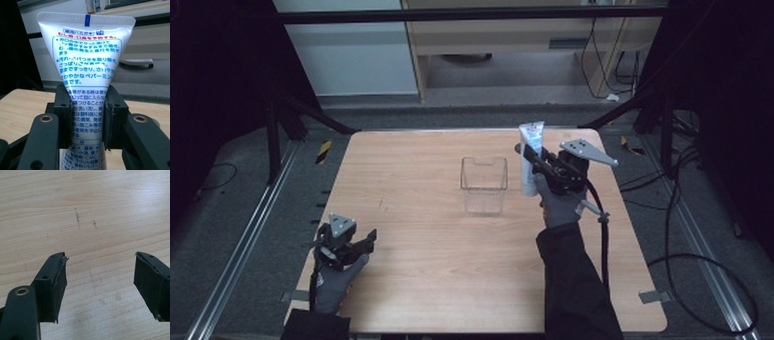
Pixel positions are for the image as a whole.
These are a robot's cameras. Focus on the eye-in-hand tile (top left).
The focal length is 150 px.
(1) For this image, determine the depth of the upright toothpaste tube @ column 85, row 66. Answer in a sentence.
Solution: Looking through the camera, the upright toothpaste tube @ column 85, row 66 is about 0.091 m away.
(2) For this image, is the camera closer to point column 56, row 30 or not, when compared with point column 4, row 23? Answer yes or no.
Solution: yes
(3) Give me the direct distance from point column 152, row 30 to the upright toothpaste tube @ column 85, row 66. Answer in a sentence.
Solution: A string stretched from point column 152, row 30 to the upright toothpaste tube @ column 85, row 66 would measure 1.277 m.
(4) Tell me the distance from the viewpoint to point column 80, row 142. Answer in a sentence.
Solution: Point column 80, row 142 has a depth from the camera of 0.088 m.
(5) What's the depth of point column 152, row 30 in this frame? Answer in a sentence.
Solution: Relative to the camera, point column 152, row 30 sits at a depth of 1.196 m.
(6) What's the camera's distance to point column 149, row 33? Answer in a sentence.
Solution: The estimated depth of point column 149, row 33 from the camera is 1.214 m.
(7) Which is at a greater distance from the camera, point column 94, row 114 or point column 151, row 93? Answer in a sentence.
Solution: When point column 94, row 114 and point column 151, row 93 are compared by camera distance, the farther is point column 151, row 93.
